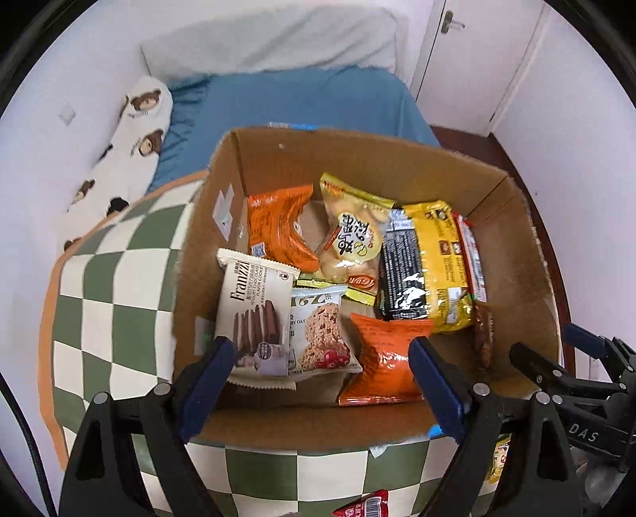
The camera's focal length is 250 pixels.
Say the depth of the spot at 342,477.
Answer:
191 mm
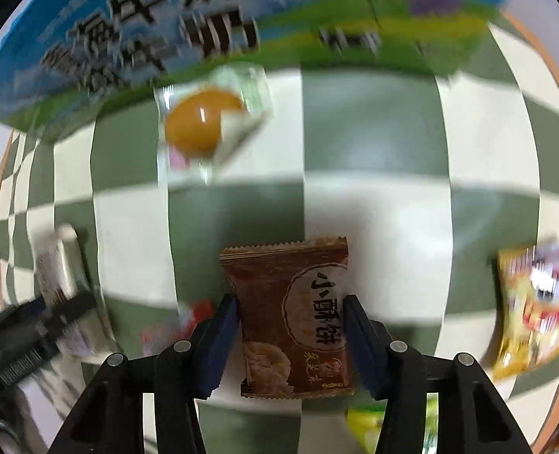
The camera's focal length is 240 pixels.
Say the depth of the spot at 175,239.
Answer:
138 mm
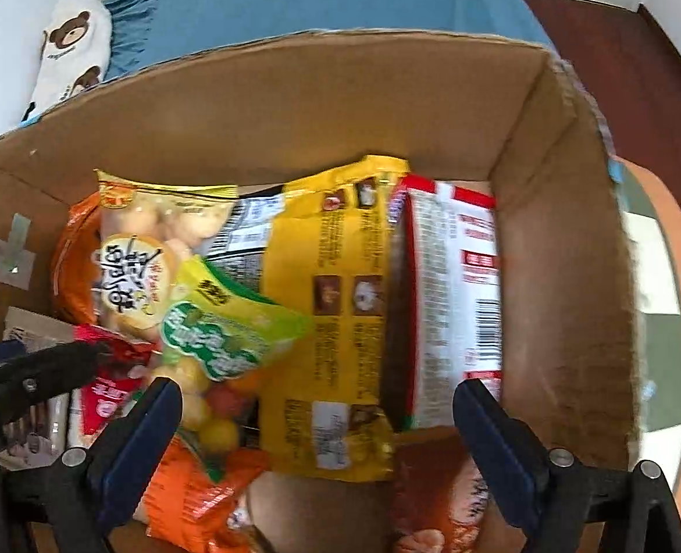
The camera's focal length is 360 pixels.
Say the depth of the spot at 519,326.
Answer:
153 mm
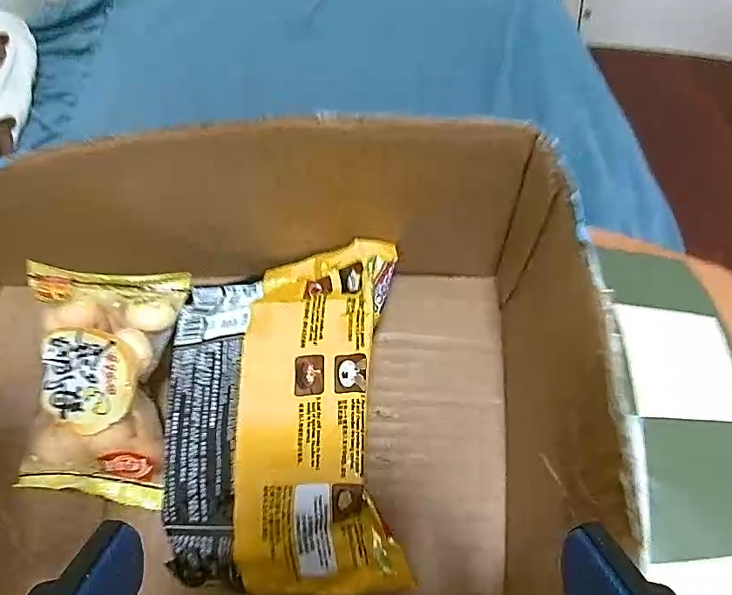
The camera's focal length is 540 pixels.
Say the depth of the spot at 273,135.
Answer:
207 mm
